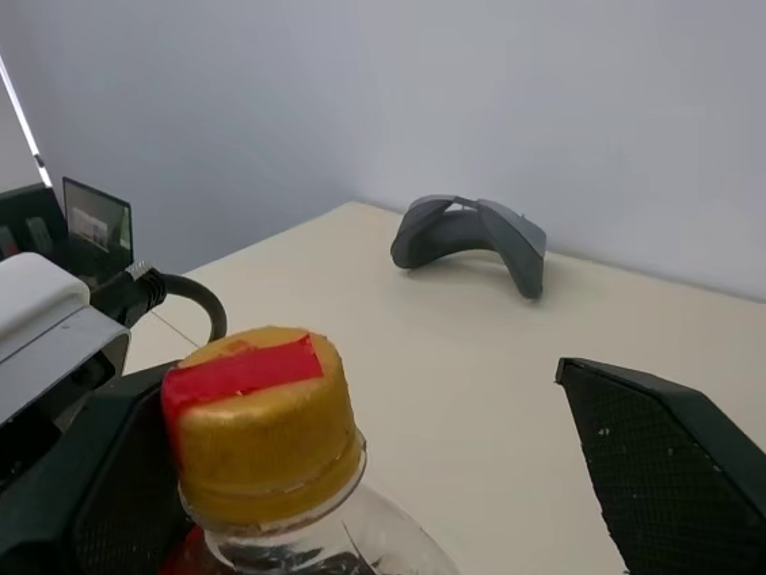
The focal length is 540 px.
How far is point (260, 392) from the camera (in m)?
0.07
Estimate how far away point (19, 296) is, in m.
0.10
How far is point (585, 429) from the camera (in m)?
0.09
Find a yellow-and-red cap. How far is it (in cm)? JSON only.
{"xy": [262, 422], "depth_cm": 7.0}
